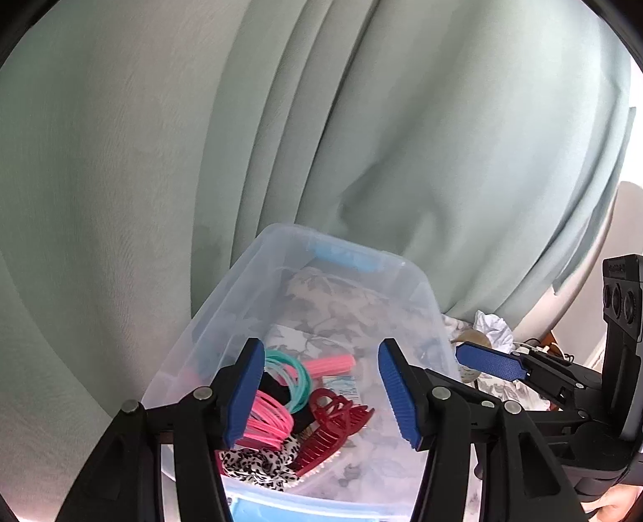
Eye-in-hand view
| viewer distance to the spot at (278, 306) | 40.9 cm |
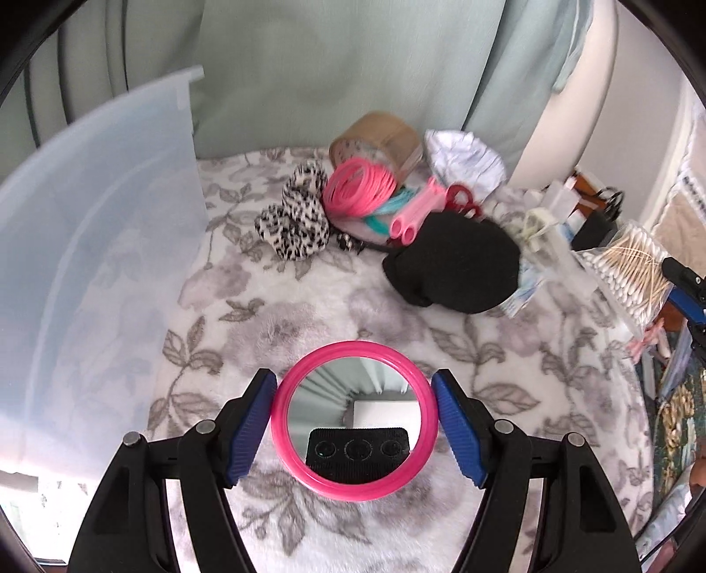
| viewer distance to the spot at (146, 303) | 15.5 cm |
